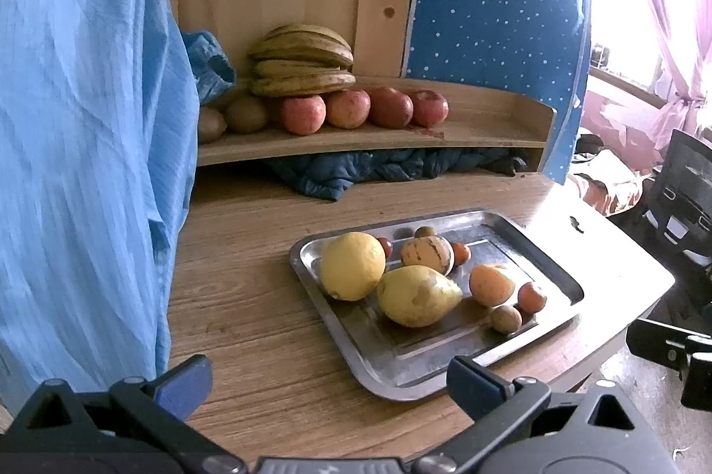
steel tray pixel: (544, 268)
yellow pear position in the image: (418, 295)
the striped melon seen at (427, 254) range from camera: 0.328 m
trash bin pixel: no trash bin visible
